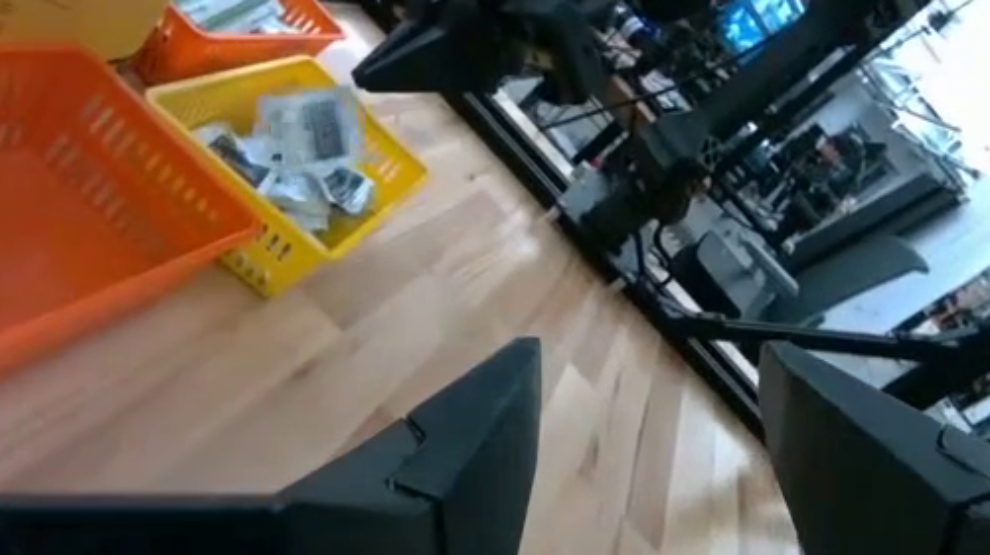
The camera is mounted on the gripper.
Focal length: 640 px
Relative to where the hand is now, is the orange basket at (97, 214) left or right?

left

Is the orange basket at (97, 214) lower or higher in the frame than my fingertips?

higher

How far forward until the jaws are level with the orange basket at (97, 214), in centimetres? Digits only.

18.4

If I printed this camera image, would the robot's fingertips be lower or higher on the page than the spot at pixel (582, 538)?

higher

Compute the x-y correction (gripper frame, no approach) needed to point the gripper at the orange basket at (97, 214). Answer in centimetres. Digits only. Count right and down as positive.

-23.8, 2.3

